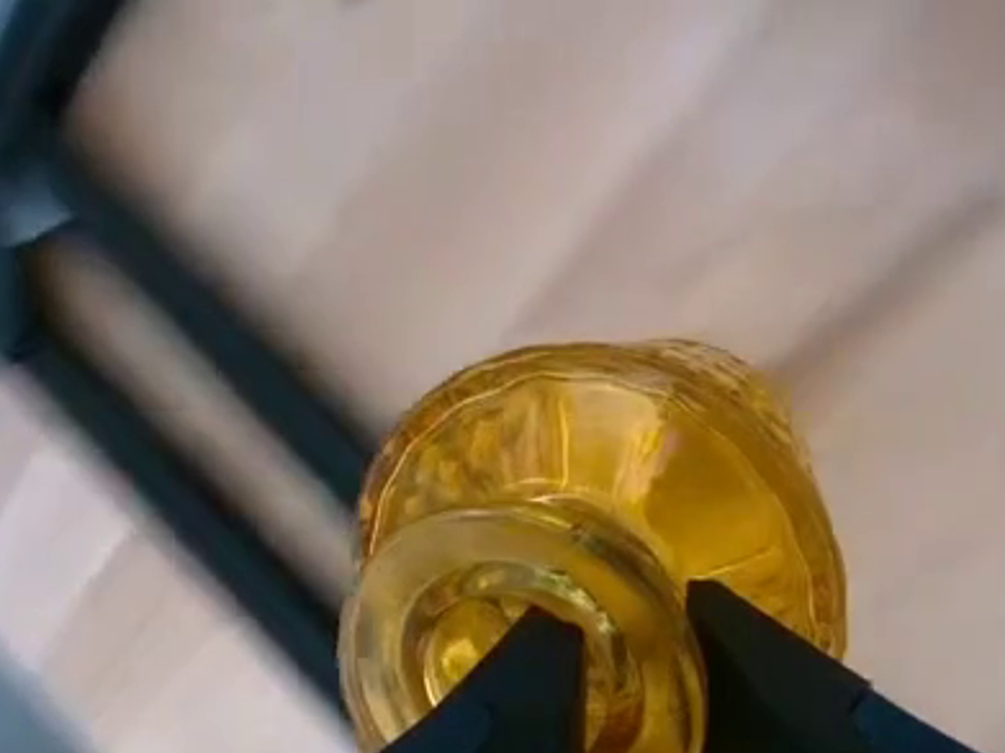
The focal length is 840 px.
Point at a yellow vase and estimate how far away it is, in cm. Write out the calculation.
Position in the image: (592, 476)
Opposite edges: (346, 608), (842, 593)
Span in pixels = √((842 − 346)² + (608 − 593)²) = 496 px
True span ≈ 6.7 cm
Distance = focal length × true span ÷ span in pixels = 840 × 6.7 ÷ 496 = 11.3 cm
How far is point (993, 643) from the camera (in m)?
0.220
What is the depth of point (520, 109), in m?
0.233
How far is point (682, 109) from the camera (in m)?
0.220
